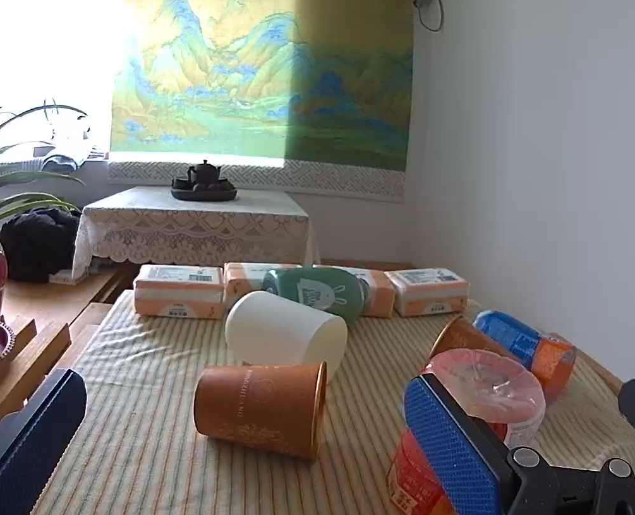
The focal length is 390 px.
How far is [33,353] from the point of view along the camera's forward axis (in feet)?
1.125

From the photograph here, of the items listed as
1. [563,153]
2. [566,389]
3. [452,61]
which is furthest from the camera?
[452,61]

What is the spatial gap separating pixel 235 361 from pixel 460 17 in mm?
1780

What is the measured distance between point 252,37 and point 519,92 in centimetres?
119.9

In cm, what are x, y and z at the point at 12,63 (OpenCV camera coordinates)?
(-194.5, -132.6, 173.5)

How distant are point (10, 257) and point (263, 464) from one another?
1.450 metres

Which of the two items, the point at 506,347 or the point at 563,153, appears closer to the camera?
the point at 506,347

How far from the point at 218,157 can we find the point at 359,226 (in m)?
0.774

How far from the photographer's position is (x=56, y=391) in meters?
0.080

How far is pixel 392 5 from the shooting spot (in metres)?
1.667

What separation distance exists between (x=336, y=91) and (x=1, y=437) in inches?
74.83

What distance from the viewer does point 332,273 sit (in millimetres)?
455

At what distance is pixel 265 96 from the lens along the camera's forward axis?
1.701 m

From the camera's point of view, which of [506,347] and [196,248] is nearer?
[506,347]

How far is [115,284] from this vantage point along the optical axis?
52.53 inches

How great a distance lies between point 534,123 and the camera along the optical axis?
44.00 inches

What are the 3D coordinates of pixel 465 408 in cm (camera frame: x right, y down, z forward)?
(7.9, 7.6, 18.1)

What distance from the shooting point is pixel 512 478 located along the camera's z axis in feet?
0.224

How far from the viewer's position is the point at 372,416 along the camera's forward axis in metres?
0.318

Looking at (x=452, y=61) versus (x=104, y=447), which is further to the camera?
(x=452, y=61)

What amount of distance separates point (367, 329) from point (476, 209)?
46.48 inches

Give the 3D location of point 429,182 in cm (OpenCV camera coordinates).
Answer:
(56.8, -36.8, 187.2)

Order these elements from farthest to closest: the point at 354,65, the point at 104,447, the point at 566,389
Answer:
the point at 354,65, the point at 566,389, the point at 104,447
